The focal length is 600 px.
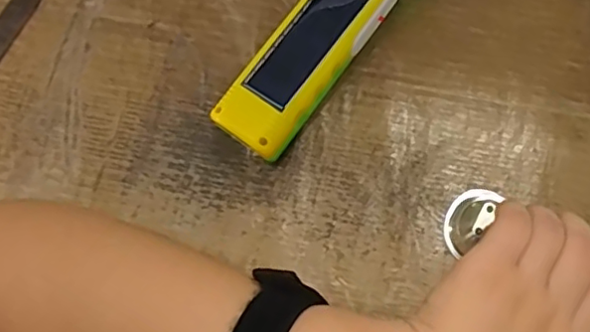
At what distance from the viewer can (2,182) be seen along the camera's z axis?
1.231 feet

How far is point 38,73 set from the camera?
391mm

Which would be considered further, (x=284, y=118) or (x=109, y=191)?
(x=109, y=191)

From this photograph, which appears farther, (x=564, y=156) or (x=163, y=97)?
(x=163, y=97)

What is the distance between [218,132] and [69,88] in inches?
3.83

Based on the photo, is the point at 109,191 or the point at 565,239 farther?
the point at 109,191

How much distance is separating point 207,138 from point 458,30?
0.551ft

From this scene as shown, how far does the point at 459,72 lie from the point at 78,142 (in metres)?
0.233

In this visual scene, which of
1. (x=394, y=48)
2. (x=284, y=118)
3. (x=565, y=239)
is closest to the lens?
(x=565, y=239)

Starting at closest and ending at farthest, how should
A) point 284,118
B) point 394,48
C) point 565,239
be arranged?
point 565,239, point 284,118, point 394,48

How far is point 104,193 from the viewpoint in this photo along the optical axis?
1.209ft

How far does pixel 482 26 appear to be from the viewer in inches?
14.33

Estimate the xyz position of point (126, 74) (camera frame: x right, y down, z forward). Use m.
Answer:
(-0.101, -0.057, 0.386)

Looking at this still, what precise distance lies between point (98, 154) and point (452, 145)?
20.9cm

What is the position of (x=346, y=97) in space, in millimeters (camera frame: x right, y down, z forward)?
(32, -42, 364)

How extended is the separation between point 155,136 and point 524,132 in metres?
0.220

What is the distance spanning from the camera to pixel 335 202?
1.145 feet

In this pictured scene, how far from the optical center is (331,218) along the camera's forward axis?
347mm

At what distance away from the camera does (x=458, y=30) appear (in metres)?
0.365

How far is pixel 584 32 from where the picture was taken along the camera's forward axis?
0.354 metres

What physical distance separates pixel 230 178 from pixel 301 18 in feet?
0.332

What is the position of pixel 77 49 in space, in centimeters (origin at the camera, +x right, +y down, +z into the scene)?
(-13.3, -7.4, 39.5)

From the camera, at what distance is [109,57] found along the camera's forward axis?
1.278 ft
